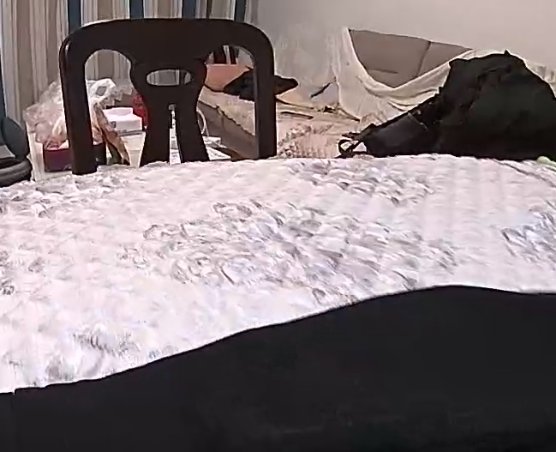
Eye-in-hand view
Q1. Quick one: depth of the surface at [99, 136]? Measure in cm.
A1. ~161.7 centimetres

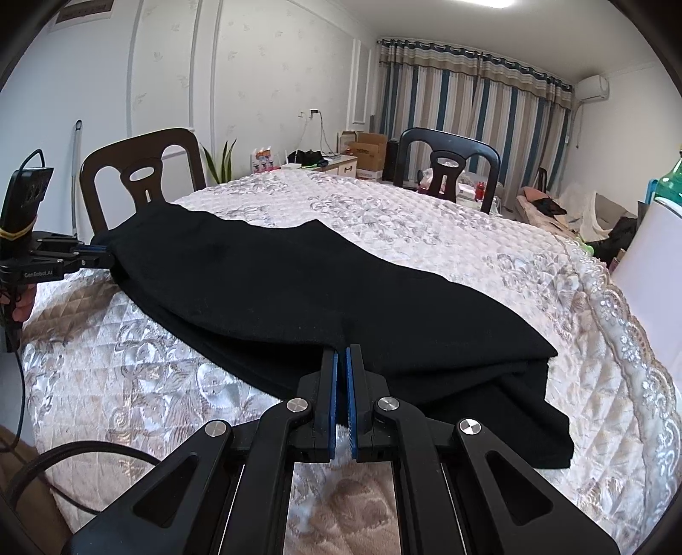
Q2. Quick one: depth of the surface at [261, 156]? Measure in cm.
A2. ~175.4 centimetres

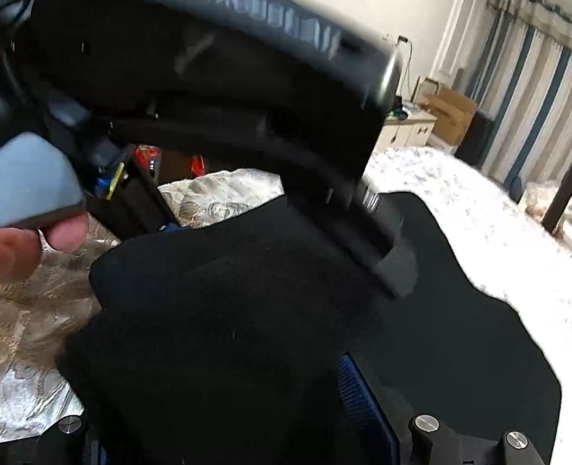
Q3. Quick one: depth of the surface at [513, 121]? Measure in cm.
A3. ~295.6 centimetres

